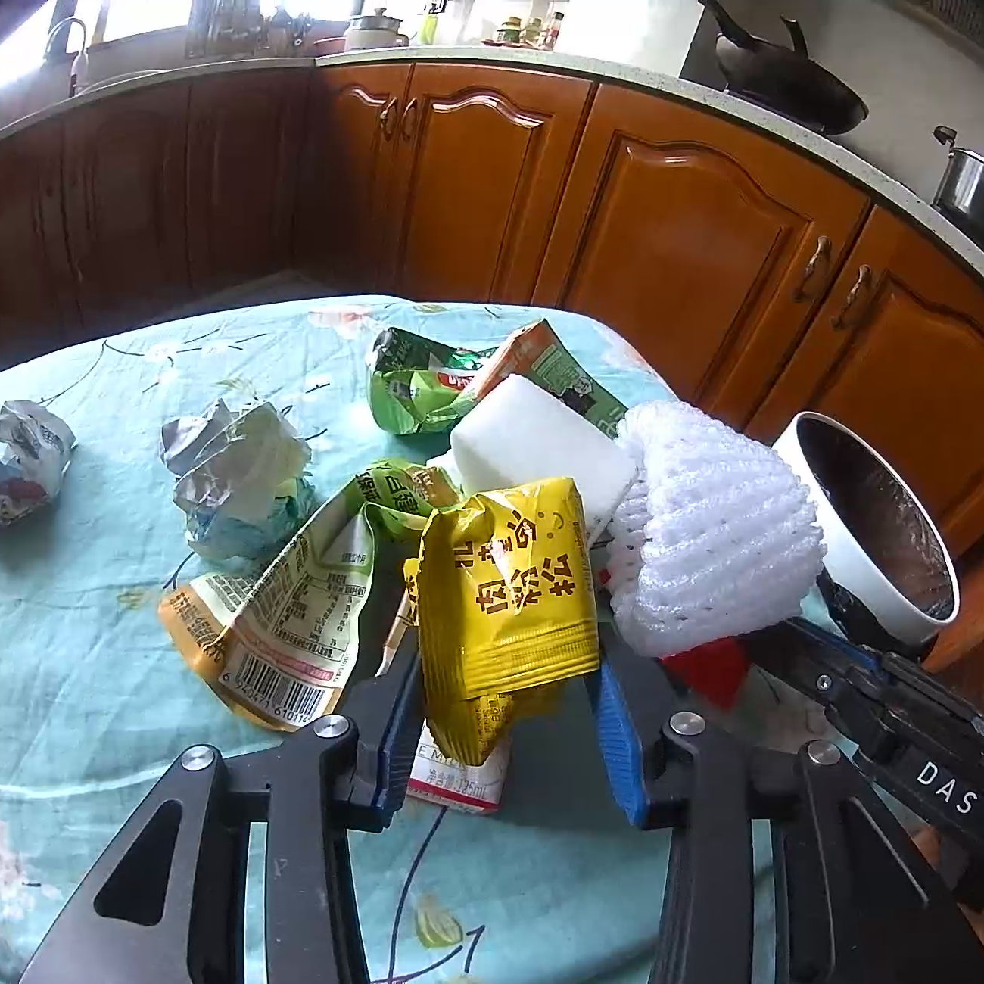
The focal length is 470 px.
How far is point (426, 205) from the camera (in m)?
0.837
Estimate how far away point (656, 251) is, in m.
0.625
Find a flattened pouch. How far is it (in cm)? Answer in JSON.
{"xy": [283, 614], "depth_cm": 12.5}
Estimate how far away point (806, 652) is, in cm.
12.5
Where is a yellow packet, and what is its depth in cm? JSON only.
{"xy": [510, 591], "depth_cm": 10.6}
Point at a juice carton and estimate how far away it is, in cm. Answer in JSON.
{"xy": [555, 372], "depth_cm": 18.4}
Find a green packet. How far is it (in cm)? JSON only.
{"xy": [419, 387], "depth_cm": 20.3}
